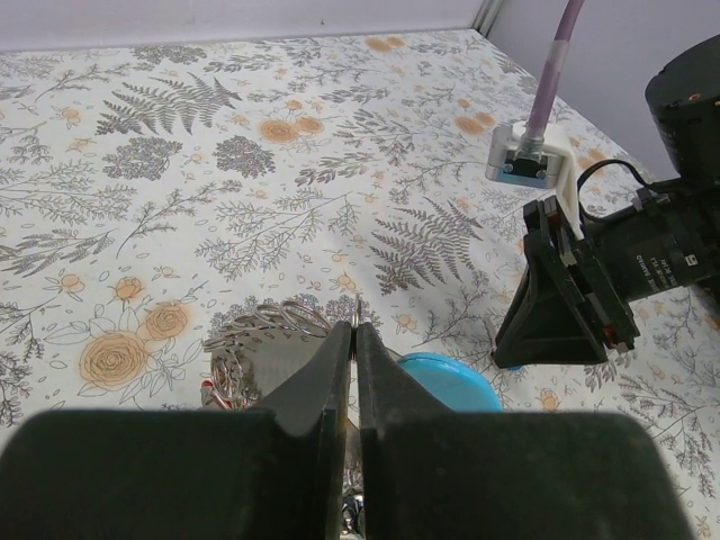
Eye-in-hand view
Q: what depth is the point at (x=578, y=242) at
Round it. Say it as you would aloud.
A: Twenty-five centimetres.
Q: what depth is the point at (x=344, y=251) at
Round it. Say it as you would aloud.
A: Thirty-nine centimetres.
Q: what depth is the point at (x=678, y=38) at
Round it. Say it as you would aloud.
A: Sixty-two centimetres.
Q: what depth is the point at (x=24, y=63) at
Round it. Say it as you would aloud.
A: Forty-three centimetres.
Q: what depth is the point at (x=539, y=438) at
Round it. Say it as you would aloud.
A: Three centimetres.
Q: what depth is the point at (x=617, y=262) at
Round it. Say it as you would aloud.
A: Twenty-six centimetres.
